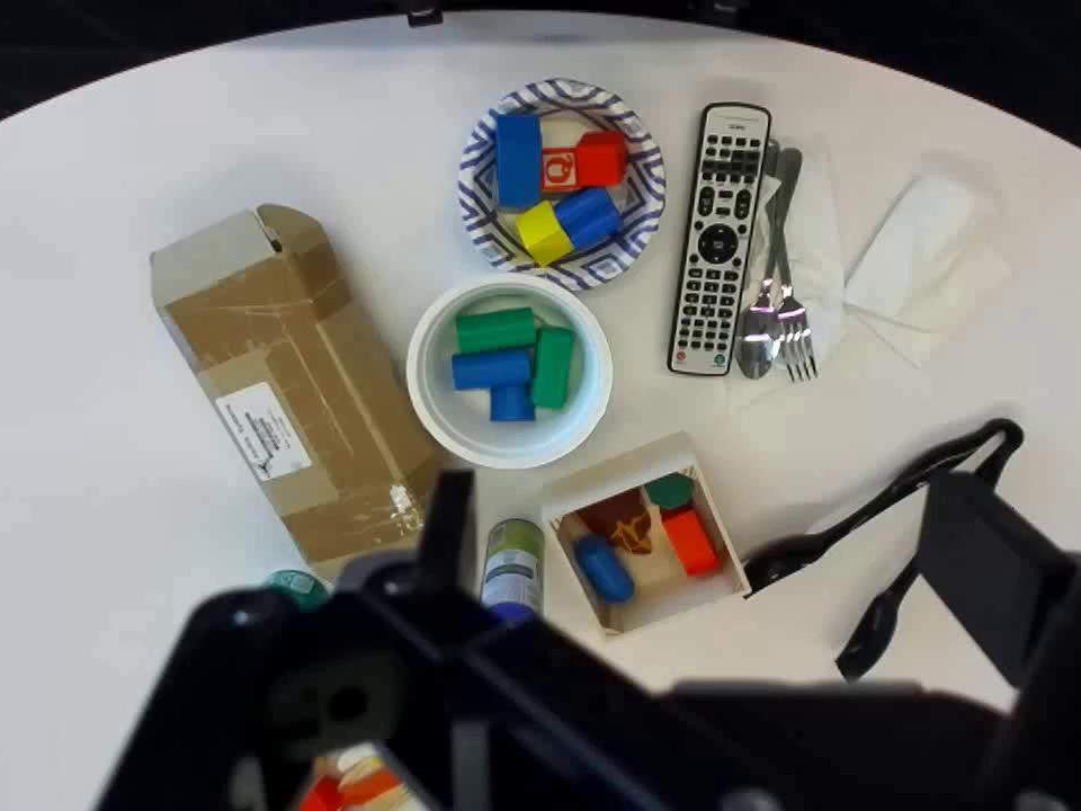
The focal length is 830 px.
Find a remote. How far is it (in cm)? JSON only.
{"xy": [720, 238], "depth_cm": 64.0}
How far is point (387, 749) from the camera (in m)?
0.115
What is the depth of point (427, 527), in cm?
13.4
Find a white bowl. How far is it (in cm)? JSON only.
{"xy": [488, 436], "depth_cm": 66.7}
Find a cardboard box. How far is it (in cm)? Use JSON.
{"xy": [296, 382], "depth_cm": 61.5}
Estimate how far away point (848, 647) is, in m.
0.781
